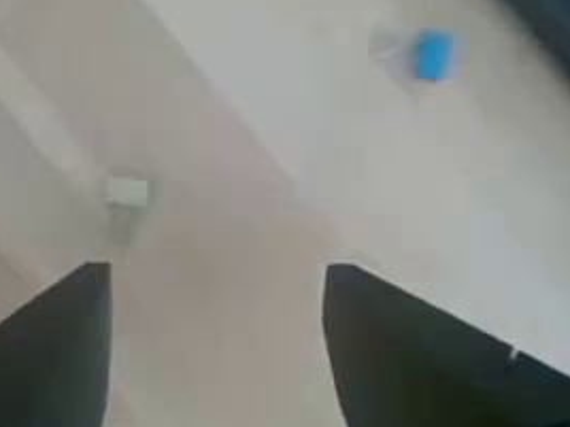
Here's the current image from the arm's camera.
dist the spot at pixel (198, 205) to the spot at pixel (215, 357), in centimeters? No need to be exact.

5 cm

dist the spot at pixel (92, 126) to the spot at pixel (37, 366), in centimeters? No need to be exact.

17 cm

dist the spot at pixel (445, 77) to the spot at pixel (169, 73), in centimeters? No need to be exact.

10 cm

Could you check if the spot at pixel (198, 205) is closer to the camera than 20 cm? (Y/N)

N

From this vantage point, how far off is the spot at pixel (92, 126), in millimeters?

230 mm

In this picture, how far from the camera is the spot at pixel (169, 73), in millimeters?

236 mm

